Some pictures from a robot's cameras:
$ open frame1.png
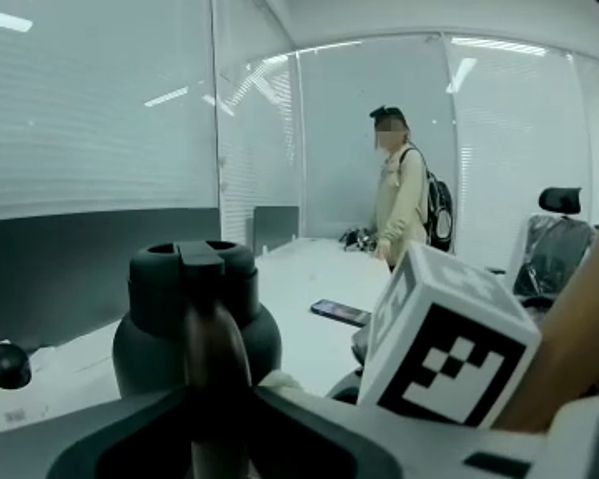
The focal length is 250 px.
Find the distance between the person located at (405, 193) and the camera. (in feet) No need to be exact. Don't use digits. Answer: Five feet.
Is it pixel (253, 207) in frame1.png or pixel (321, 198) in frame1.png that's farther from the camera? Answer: Pixel (321, 198) in frame1.png.
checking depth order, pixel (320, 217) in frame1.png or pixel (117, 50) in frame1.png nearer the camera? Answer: Pixel (117, 50) in frame1.png.
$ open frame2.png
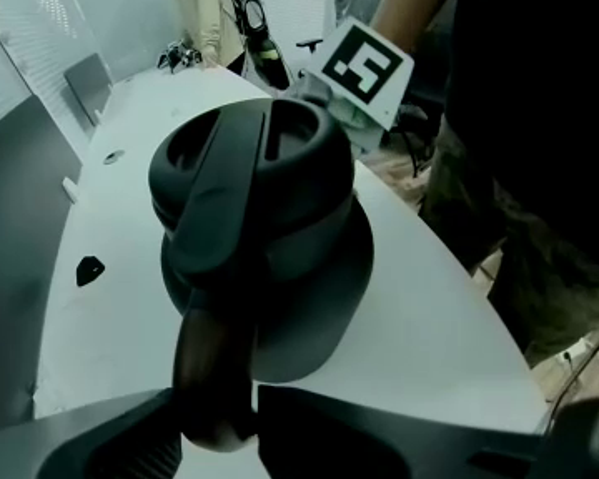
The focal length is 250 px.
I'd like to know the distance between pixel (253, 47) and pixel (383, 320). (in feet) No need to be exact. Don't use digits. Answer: Six feet.
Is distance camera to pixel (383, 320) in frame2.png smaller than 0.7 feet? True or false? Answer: False.
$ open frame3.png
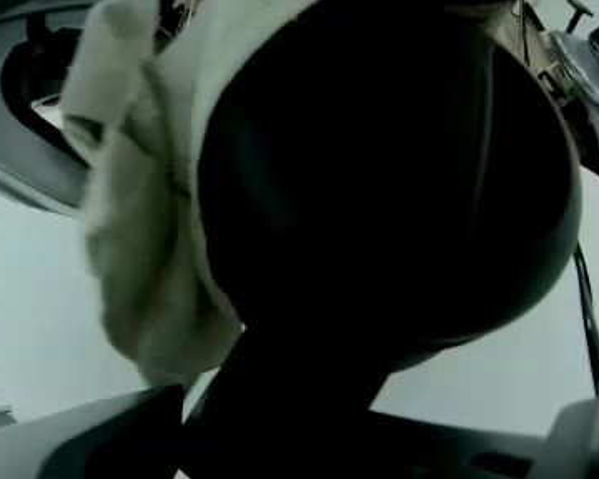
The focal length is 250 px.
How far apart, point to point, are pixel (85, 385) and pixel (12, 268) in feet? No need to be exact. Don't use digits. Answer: One foot.
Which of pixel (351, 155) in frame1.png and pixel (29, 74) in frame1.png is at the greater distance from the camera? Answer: Pixel (351, 155) in frame1.png.
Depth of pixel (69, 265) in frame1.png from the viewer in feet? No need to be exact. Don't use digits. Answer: One foot.
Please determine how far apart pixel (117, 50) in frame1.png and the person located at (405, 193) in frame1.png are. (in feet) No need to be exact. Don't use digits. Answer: Five feet.
